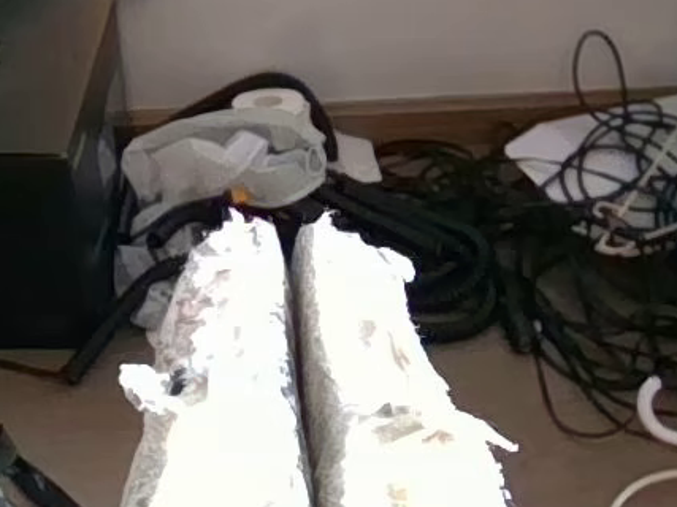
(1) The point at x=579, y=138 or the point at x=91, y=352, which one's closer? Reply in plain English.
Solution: Depth-wise, of the point at x=91, y=352 and the point at x=579, y=138, the nearer is the point at x=91, y=352.
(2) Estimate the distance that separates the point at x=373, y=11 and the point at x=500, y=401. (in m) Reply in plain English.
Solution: The direct distance between the point at x=373, y=11 and the point at x=500, y=401 works out to 0.6 metres.
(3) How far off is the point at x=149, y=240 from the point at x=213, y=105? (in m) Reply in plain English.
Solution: In the real scene, the point at x=213, y=105 and the point at x=149, y=240 are separated by 0.3 metres, point to point.
